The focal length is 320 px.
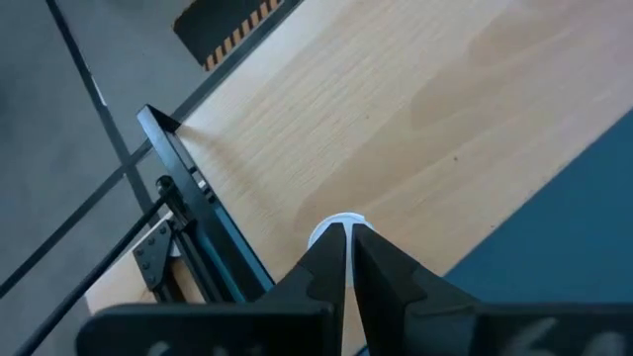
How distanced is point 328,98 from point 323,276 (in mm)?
154

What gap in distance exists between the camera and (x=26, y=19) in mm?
2494

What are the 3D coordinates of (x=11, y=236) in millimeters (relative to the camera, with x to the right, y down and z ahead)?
(-1836, 333, 1890)

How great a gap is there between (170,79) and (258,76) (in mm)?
1731

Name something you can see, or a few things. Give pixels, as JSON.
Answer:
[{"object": "white cap", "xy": [348, 220]}]

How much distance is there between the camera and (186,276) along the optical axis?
0.37 m

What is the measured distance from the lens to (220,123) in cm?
23.0

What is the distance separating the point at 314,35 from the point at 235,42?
154.7cm

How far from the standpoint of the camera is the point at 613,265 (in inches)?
5.50

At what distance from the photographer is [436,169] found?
16.9 centimetres

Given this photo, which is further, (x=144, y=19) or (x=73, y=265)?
(x=144, y=19)

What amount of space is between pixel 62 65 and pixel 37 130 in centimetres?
46.7

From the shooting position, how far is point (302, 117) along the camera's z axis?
207mm

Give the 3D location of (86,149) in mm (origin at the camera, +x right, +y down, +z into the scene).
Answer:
(-1344, -180, 1830)

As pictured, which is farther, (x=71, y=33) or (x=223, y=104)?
(x=71, y=33)

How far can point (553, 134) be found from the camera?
0.507 ft

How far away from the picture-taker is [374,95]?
0.19 meters
